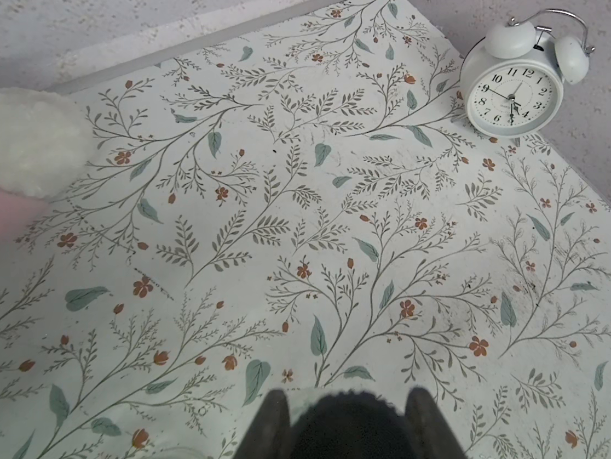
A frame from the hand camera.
Operator: What is the distance between the camera and the spot at pixel <351, 102>, in millimetres?
Robot: ~436 mm
Operator: Quick check: how far is the spot at pixel <351, 102> from the spot at pixel <21, 222>, in millimetres?
Robot: ~329 mm
Operator: Is it the spot at pixel <225, 346> or the spot at pixel <206, 175> that's closer to the camera?
Robot: the spot at pixel <225, 346>
Operator: Is the spot at pixel <547, 362> less than 600 mm away from where the picture was taken?
Robot: yes
Operator: Going by depth from the camera, is the spot at pixel <583, 274> the nearer one relative to the spot at pixel <21, 222>?
Robot: no
Operator: Is the spot at pixel <111, 346> out past 650 mm from the camera?
Robot: no
